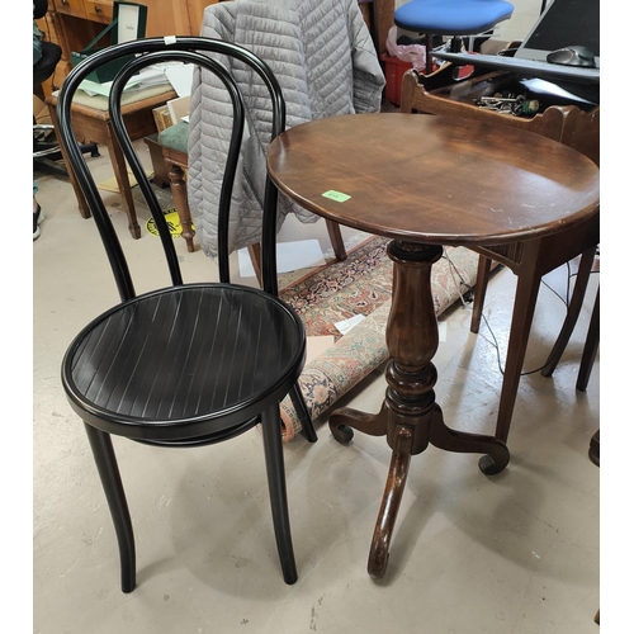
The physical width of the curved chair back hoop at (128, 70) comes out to 0.4 meters.
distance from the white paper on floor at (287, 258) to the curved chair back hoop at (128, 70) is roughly 1.0 meters
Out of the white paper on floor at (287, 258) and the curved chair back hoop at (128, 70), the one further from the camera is the white paper on floor.
